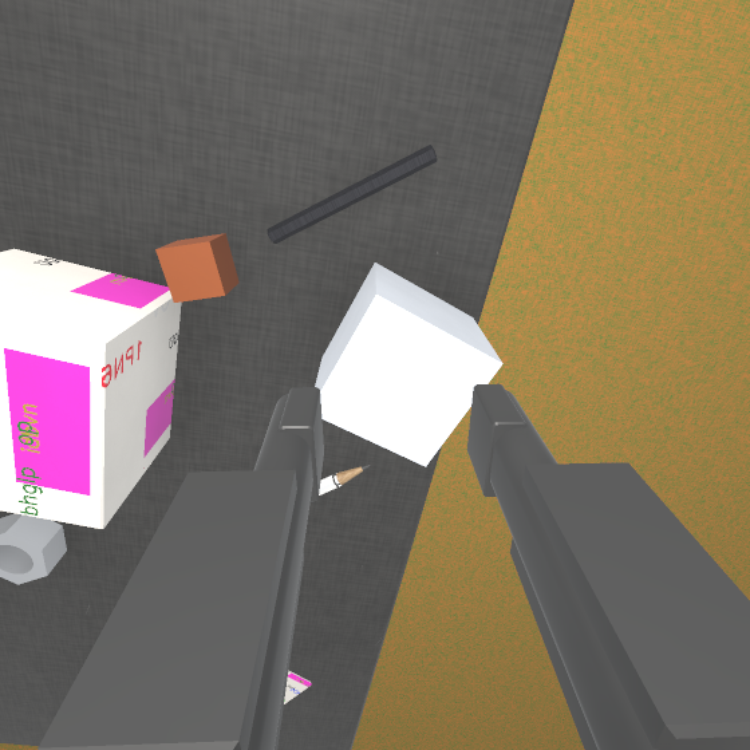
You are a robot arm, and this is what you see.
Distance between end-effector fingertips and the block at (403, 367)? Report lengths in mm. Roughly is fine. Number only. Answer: 42
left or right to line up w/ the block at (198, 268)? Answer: left
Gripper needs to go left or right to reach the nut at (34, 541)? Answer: left
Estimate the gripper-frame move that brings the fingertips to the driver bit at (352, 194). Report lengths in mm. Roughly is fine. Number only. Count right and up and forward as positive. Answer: [-14, 59, 94]
